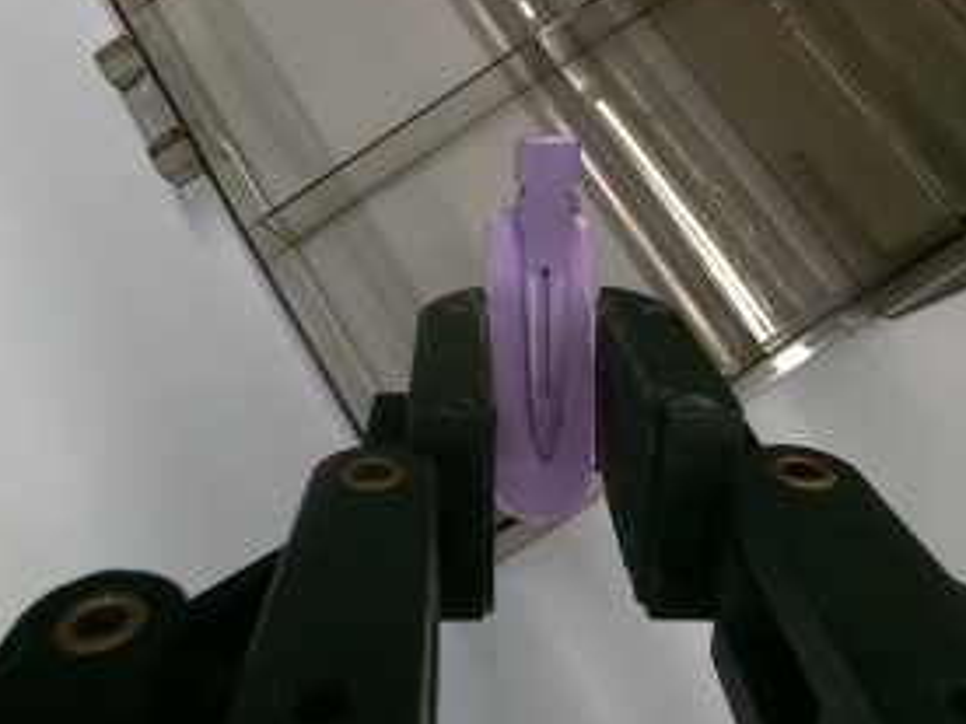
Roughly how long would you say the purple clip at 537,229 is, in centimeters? 4.6 centimeters
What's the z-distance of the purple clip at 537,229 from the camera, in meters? 0.092 meters
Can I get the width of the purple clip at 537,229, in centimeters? 1.2 centimeters
